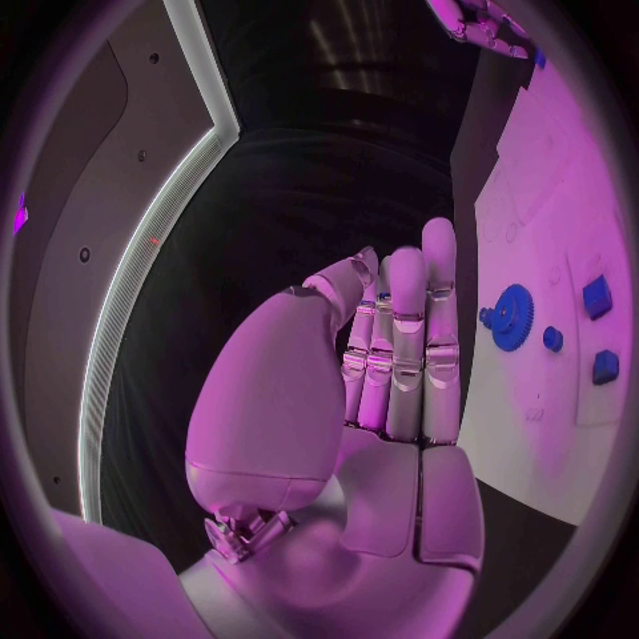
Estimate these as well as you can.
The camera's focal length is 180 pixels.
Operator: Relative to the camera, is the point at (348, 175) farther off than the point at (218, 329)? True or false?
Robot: True.
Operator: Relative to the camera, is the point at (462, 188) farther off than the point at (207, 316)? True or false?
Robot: False.
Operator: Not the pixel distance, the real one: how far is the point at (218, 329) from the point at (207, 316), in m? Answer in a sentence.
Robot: My estimate is 0.097 m.
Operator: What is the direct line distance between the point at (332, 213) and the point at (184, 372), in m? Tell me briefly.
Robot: 0.860 m
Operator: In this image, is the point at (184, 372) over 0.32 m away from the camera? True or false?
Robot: True.
